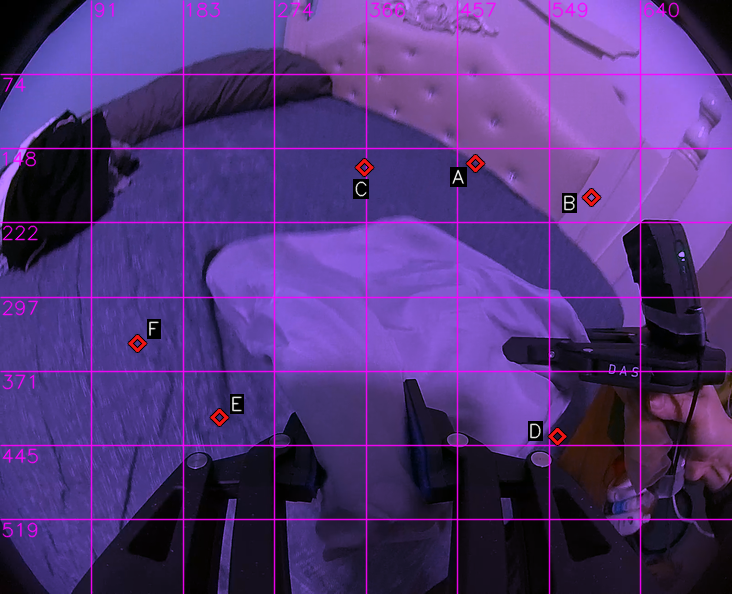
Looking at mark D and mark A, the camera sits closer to mark D.
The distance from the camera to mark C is 0.51 m.
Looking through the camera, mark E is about 0.22 m away.
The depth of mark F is 0.24 m.
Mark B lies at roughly 0.44 m from the camera.
